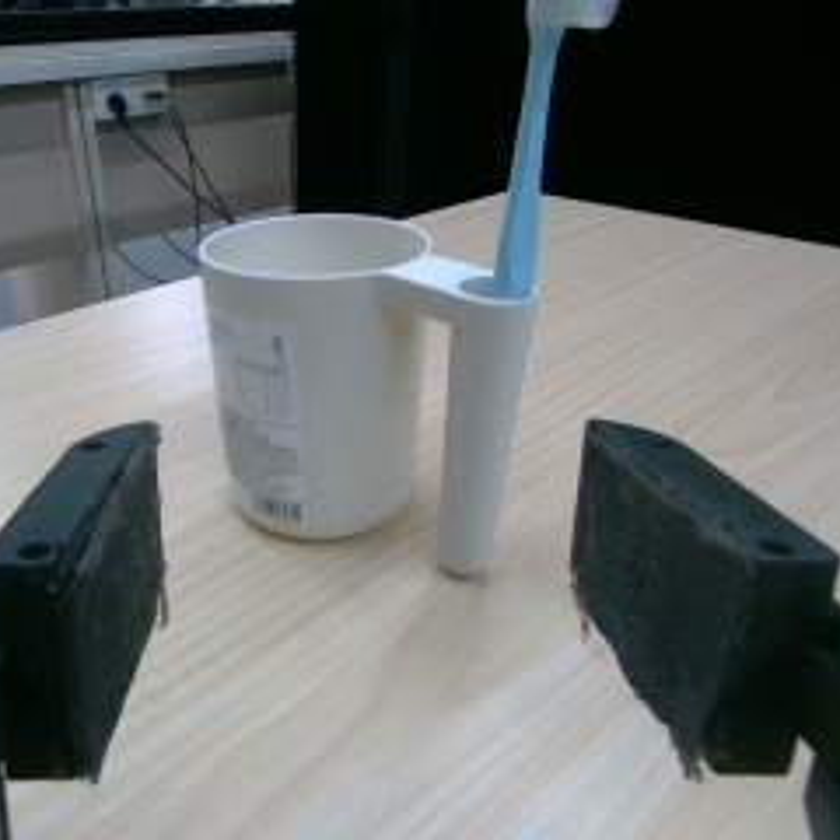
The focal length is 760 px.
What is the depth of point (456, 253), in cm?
56.0
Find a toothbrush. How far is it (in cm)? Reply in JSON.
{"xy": [519, 243], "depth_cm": 19.7}
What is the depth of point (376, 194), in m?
1.526
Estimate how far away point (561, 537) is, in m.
0.265
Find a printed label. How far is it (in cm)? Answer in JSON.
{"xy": [257, 390], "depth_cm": 23.5}
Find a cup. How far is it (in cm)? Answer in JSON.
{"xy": [330, 285], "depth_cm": 21.3}
